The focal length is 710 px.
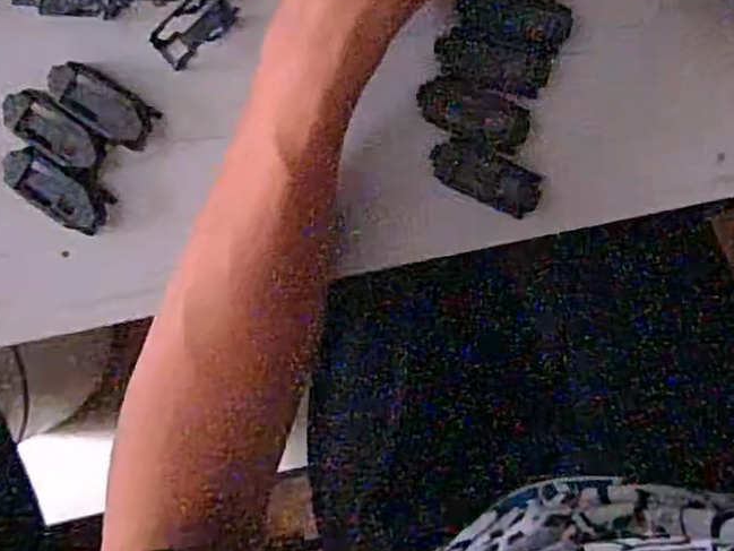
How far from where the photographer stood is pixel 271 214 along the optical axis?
0.894ft

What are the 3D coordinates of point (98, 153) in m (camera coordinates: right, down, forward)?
(-0.121, -0.059, 0.340)

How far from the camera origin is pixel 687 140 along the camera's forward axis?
0.306 m

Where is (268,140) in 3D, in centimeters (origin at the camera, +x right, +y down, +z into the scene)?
(-3.6, -5.2, 26.8)

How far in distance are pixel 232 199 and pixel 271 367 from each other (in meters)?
0.067

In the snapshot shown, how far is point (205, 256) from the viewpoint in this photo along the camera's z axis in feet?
0.923

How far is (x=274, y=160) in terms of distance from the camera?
267 mm

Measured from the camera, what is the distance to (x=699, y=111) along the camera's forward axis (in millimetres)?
300

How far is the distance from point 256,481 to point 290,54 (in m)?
0.161

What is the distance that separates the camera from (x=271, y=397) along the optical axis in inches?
11.54

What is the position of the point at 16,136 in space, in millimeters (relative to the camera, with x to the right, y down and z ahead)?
(-158, -67, 344)

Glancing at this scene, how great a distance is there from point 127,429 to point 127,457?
0.034 feet

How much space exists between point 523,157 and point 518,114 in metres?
0.019

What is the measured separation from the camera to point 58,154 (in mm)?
341

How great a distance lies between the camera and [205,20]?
330 mm

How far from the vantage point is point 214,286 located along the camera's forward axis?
0.277 metres
